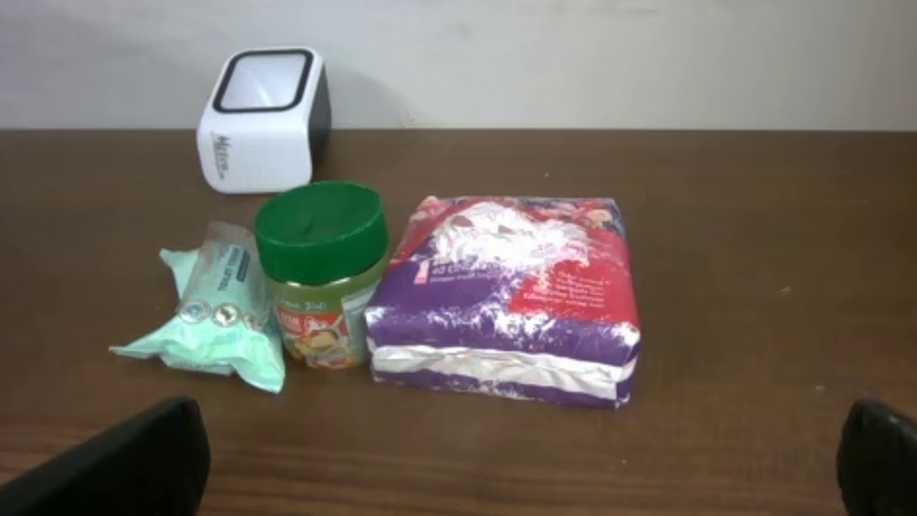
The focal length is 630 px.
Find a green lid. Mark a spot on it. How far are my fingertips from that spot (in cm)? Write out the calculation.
Where the fingertips would meet: pixel (514, 432), depth ≈ 9.5 cm
Green lid: pixel (320, 231), depth ≈ 30.8 cm
Ahead = object depth - fingertip depth = 30.8 - 9.5 = 21.3 cm
Right of the fingertips ≈ -9.5 cm
Down from the fingertips ≈ -2.0 cm
Total distance = √(ahead² + right² + down²) = √(21.3² + (-9.5)² + (-2.0)²) = 23.4 cm
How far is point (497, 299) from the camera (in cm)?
30.1
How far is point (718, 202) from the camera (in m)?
0.498
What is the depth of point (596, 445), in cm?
29.8
